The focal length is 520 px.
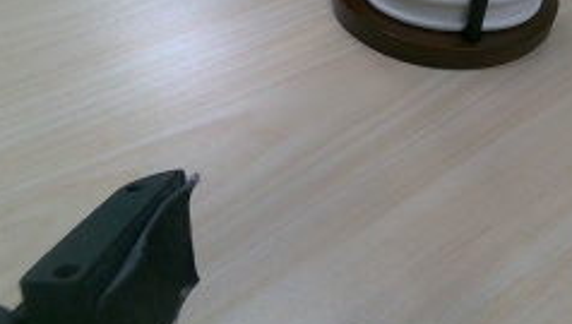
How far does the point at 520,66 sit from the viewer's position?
218 millimetres

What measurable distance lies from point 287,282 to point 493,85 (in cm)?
12.3

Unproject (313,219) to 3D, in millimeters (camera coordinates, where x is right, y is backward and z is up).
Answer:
(9, -169, -19)

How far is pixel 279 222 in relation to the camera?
0.170 meters

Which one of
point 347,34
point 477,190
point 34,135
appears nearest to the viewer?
point 477,190

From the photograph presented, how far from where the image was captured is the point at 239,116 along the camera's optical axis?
0.669 feet

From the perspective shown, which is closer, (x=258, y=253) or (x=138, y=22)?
(x=258, y=253)

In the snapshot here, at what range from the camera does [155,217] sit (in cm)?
8.6

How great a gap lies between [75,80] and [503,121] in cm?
17.3

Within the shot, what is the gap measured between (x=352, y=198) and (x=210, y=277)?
0.053 m

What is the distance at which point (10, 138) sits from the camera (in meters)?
0.201

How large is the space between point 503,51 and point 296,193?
11.2 centimetres

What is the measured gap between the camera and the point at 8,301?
15.6 centimetres

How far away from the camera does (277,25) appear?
245mm

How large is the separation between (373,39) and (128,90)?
0.104 metres

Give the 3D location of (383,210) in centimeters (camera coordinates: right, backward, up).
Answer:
(3.2, -17.0, -1.6)

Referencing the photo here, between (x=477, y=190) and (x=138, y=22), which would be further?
(x=138, y=22)

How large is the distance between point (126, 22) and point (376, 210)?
0.153 meters

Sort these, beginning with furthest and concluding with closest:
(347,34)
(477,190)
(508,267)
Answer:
(347,34), (477,190), (508,267)

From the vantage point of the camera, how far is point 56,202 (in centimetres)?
17.9

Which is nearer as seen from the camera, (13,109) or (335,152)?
(335,152)

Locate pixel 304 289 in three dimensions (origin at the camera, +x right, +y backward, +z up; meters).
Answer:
(0.006, -0.153, -0.037)

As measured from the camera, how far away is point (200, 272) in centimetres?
15.9
